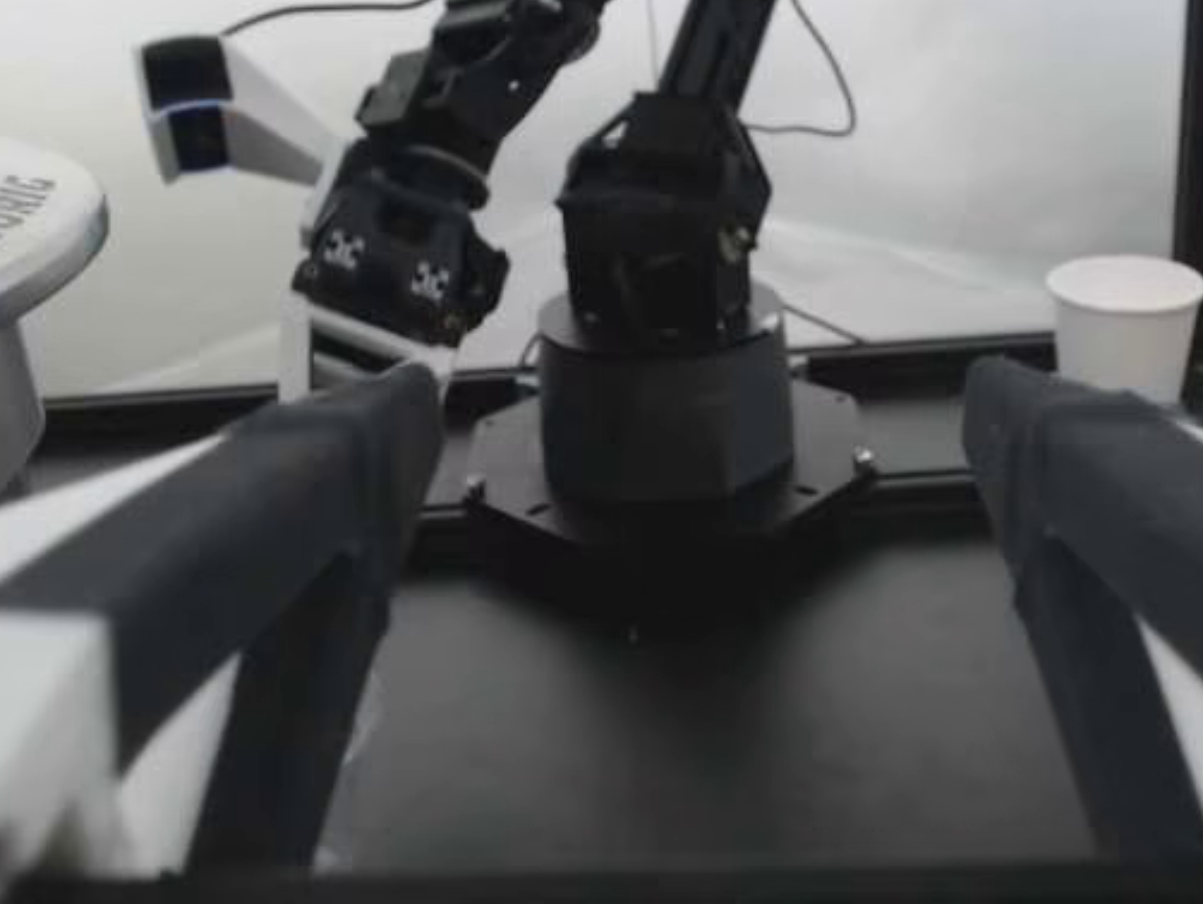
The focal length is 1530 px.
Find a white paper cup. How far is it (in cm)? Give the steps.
Pixel: (1127, 317)
Endpoints: (1053, 304), (1191, 338)
Apparent span = √((1191 − 1053)² + (338 − 304)²) = 142 px
Actual span ≈ 6.7 cm
Distance = focal length × actual span / apparent span = 1530 × 6.7 / 142 = 72.2 cm
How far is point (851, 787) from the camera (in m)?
0.532
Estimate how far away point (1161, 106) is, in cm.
88.4
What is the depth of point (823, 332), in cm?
90.0
